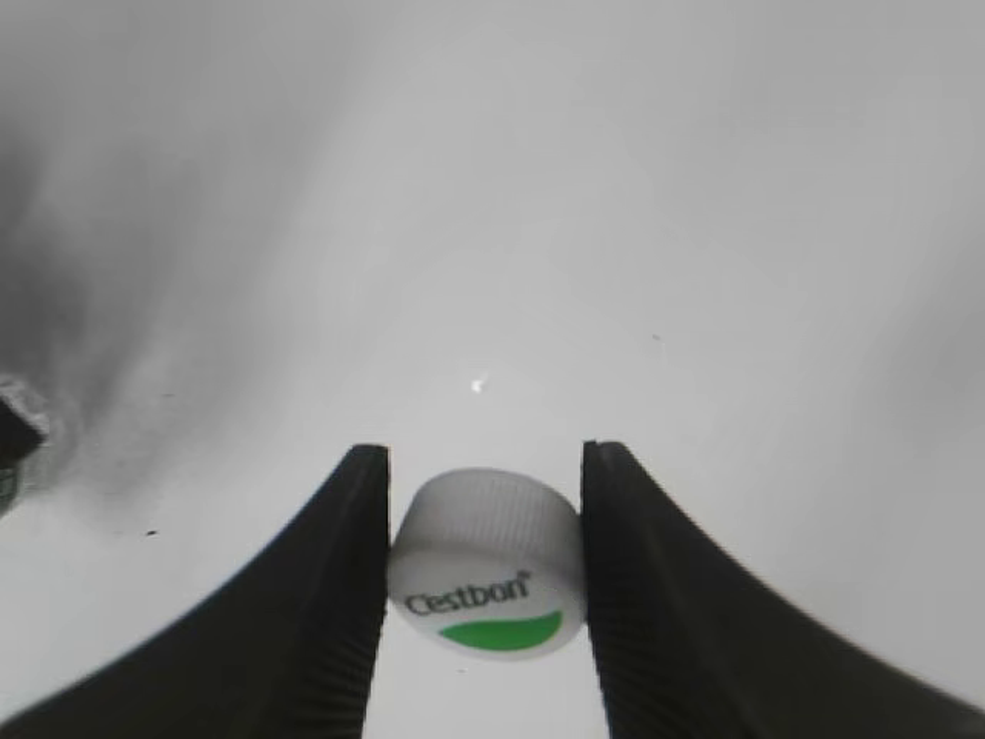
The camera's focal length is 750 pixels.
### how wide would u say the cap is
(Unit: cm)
2.7 cm

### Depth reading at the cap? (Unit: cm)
10.2 cm

